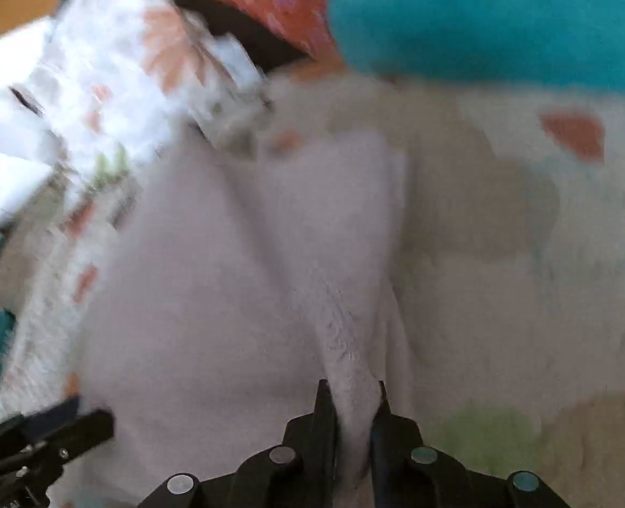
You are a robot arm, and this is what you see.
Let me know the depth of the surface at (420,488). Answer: The camera is 58 millimetres from the surface at (420,488).
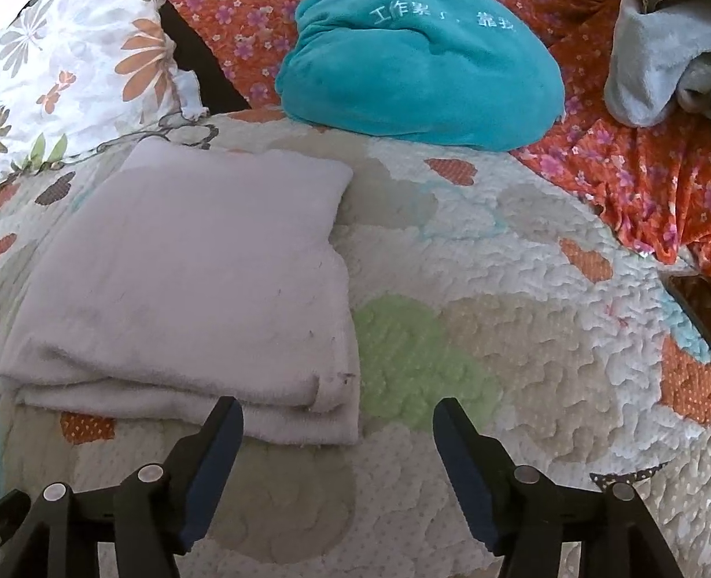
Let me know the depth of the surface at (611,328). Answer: The camera is 206 millimetres from the surface at (611,328).
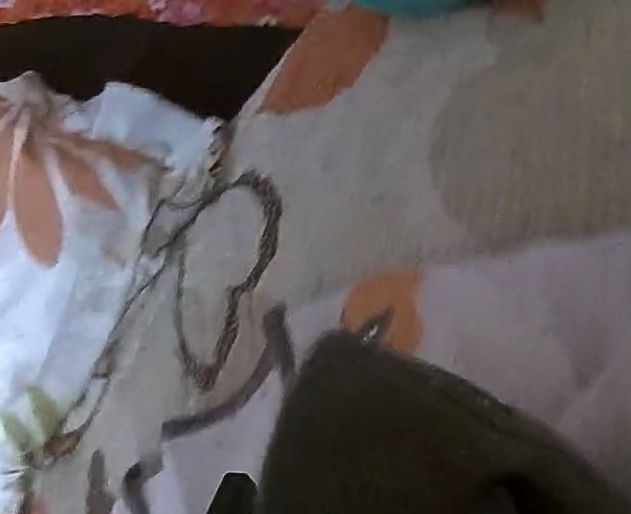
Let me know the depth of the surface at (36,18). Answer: The camera is 339 millimetres from the surface at (36,18).
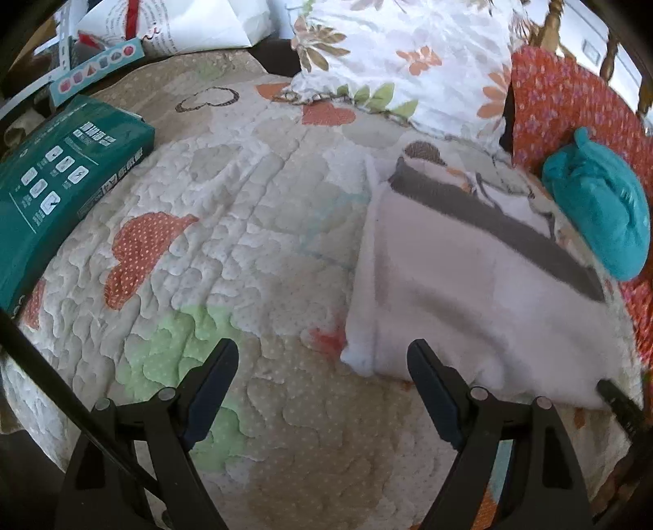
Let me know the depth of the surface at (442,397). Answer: The camera is 71 millimetres from the surface at (442,397).
